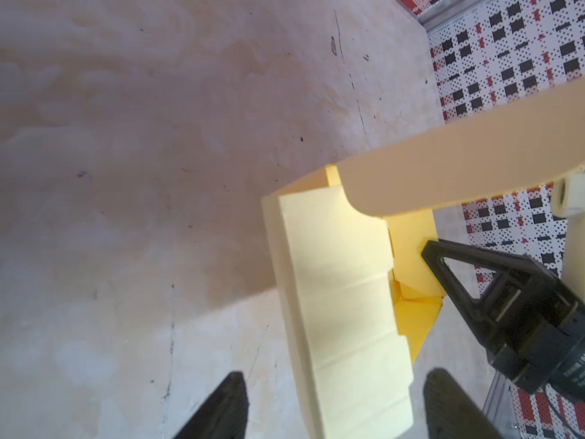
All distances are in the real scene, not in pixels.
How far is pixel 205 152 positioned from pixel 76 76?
0.073 m

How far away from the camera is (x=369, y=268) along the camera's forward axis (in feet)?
0.422

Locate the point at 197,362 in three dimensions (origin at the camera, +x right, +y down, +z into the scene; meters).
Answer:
(-0.054, 0.079, 0.194)

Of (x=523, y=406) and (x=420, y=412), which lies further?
(x=523, y=406)

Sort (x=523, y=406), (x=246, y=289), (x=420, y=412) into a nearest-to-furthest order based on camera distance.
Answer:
(x=246, y=289)
(x=420, y=412)
(x=523, y=406)

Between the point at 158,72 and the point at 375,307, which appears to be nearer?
the point at 375,307

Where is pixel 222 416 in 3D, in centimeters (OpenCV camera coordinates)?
(-1.6, 4.5, 7.9)

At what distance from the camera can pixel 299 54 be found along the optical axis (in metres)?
0.305

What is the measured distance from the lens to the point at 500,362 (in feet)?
0.609

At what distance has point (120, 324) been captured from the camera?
0.172 metres

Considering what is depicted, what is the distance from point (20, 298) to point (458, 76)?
0.765 m

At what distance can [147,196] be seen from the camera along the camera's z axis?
0.190m

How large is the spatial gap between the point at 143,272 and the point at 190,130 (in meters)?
0.089

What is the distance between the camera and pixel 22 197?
15.5 cm

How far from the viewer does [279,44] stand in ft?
0.944

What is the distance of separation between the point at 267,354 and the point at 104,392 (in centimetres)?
9.6

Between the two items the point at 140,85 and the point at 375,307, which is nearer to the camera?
the point at 375,307

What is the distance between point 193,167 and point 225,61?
3.45 inches

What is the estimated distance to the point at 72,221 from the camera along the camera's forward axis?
6.52 inches

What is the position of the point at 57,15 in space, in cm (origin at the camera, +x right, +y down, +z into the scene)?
(-11.8, -9.8, 17.5)

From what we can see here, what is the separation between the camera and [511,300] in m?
0.197

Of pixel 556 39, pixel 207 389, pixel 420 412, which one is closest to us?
pixel 207 389

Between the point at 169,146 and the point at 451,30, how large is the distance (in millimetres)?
705
